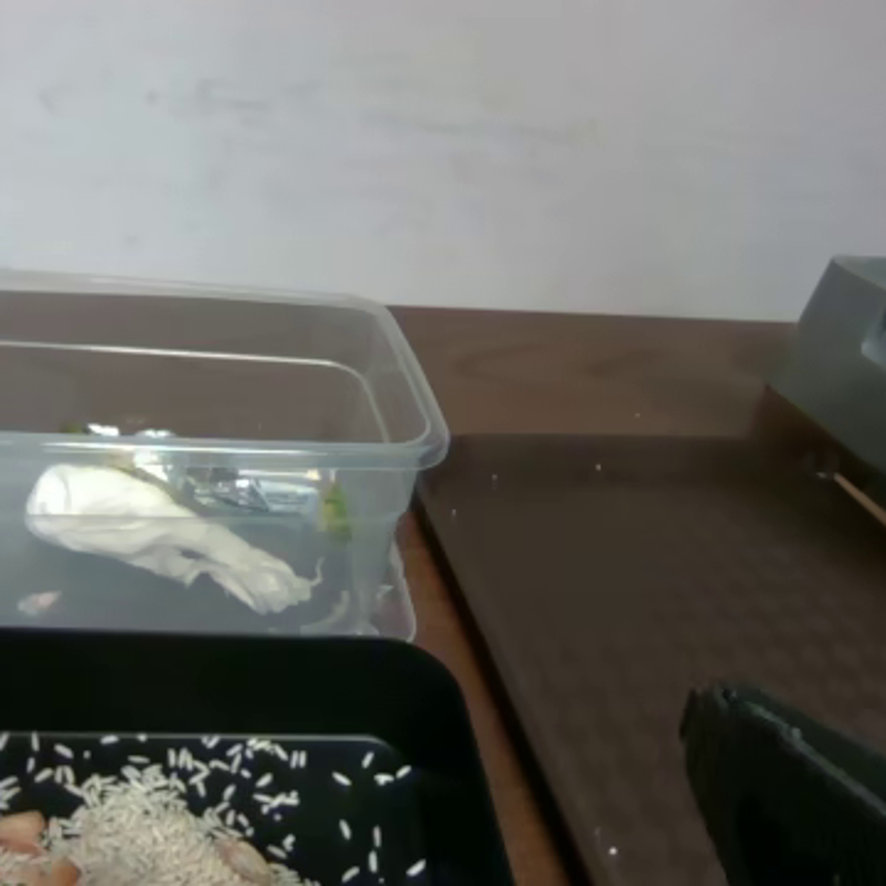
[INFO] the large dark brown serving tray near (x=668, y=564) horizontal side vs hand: right
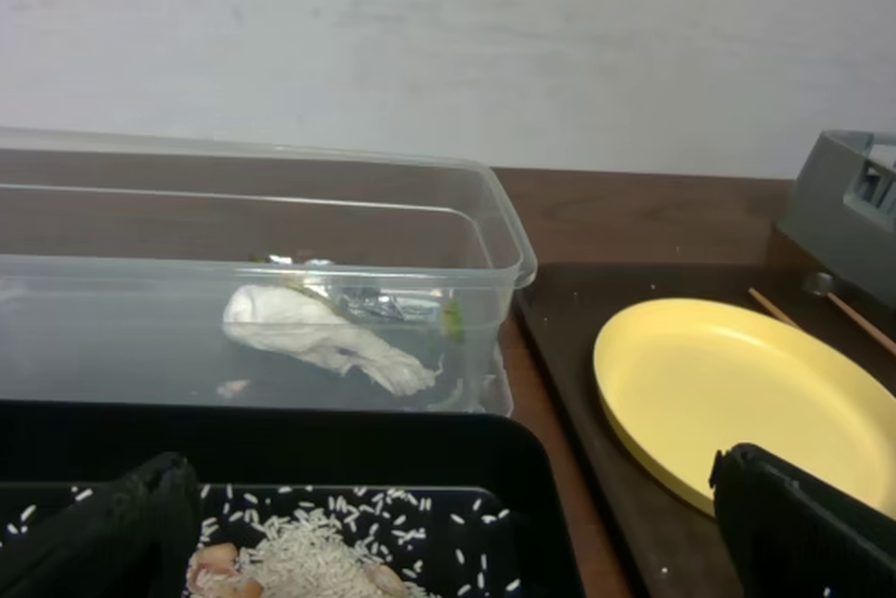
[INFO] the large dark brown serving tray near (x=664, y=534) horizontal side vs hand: right
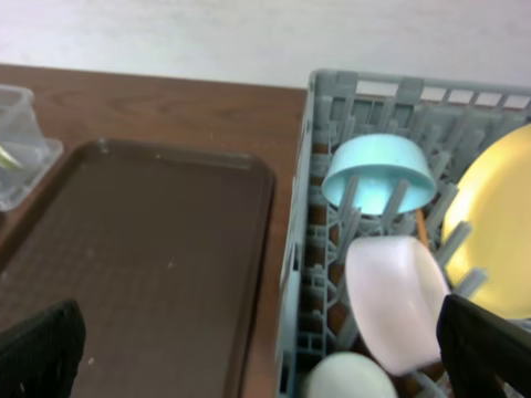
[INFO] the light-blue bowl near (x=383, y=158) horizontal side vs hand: right
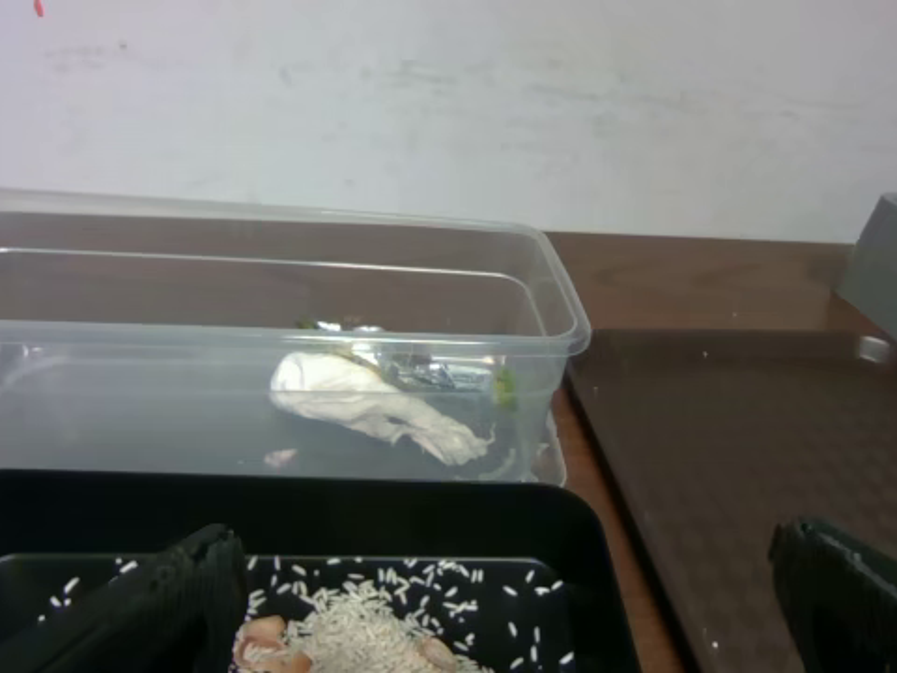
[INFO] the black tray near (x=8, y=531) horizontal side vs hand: left
